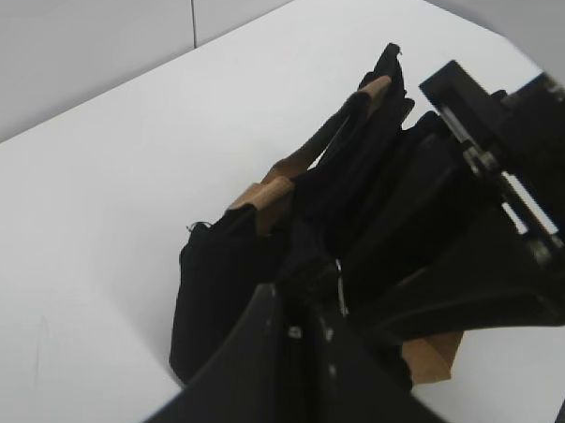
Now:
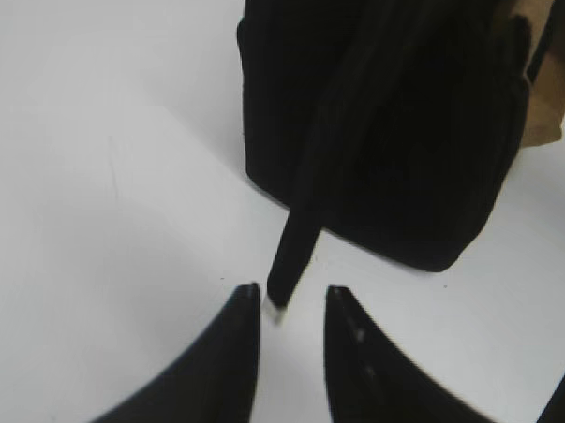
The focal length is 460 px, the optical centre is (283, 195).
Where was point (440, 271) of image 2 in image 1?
out of view
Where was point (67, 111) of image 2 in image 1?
[18, 273]
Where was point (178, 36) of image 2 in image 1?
[142, 216]
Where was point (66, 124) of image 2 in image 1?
[13, 286]
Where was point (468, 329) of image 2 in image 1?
out of view
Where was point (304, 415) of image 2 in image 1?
out of view
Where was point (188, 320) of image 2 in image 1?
out of view
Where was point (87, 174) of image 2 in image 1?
[20, 340]
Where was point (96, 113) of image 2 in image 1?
[45, 278]
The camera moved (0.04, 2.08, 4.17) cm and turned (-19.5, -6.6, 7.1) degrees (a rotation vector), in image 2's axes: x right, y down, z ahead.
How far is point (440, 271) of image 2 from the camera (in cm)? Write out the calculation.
Same point in image 1: out of view, so can't triangulate
Estimated depth: about 31.7 cm
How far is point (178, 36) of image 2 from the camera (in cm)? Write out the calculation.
Same point in image 1: (142, 216)
Lens distortion: small
With the camera's turn undone = (142, 216) rotated by (19.5, 6.6, -7.1) degrees = (188, 72)
Disparity in y = 72 - 36 = 36 px
Pixels from centre = 72 - 195 = -123 px
Depth = (focal length * move down - pixels from centre * move ahead) / disparity = (460 * 2.08 - (-123) * 4.17) / 36 = (956.8 - (-512.91)) / 36 = 1469.71 / 36 = 40.8 cm
